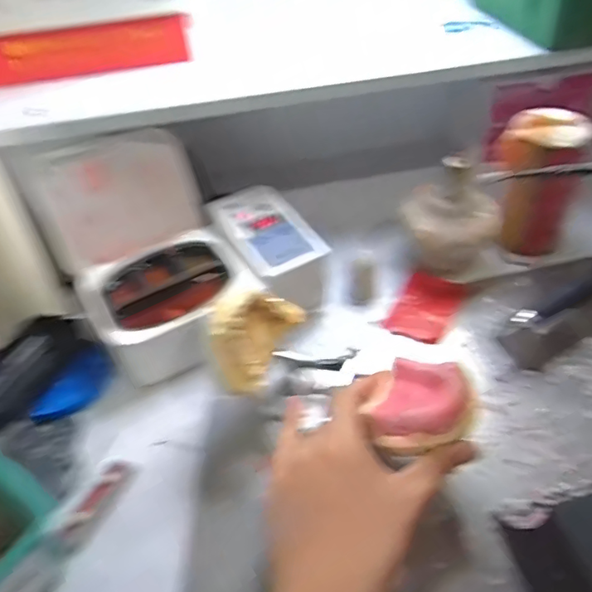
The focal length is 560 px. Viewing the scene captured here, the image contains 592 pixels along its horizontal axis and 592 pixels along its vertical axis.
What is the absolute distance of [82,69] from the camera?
52.4 centimetres

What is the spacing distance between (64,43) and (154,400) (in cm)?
32.9

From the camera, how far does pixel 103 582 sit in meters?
0.36

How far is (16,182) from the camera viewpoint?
460mm

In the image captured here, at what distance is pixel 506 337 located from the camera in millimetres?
454

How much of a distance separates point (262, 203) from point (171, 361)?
0.17 m

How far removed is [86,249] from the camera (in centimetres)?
50.6

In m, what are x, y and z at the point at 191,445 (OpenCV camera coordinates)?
(-0.076, 0.111, 0.419)

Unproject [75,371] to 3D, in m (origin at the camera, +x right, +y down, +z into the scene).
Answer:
(-0.181, 0.062, 0.473)

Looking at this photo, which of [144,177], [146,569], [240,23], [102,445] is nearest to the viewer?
[146,569]

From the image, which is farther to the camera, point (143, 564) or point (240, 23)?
point (240, 23)

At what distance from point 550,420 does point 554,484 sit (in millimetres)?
55

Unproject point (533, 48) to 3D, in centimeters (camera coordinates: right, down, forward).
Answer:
(21.8, -22.7, 49.4)

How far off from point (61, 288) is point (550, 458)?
422mm

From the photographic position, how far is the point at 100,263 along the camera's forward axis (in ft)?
1.68

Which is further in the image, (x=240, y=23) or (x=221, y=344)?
(x=240, y=23)

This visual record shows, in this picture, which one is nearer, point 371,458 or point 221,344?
point 371,458

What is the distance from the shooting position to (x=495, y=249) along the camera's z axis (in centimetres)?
54.3

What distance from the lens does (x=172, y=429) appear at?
433mm

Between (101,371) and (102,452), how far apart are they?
0.07 meters

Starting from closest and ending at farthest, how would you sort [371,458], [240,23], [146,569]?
[371,458] < [146,569] < [240,23]

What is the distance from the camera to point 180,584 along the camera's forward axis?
35.4cm

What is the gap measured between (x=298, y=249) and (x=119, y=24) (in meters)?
0.26
